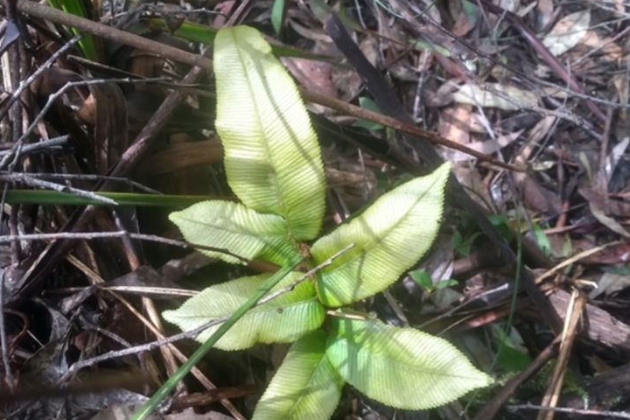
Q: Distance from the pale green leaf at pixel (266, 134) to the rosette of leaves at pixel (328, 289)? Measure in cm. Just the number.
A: 8
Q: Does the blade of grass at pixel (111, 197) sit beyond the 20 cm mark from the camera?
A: Yes.
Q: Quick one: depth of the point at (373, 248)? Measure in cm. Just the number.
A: 47
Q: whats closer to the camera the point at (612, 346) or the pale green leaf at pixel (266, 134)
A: pale green leaf at pixel (266, 134)
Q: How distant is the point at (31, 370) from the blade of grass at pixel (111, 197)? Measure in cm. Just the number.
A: 10
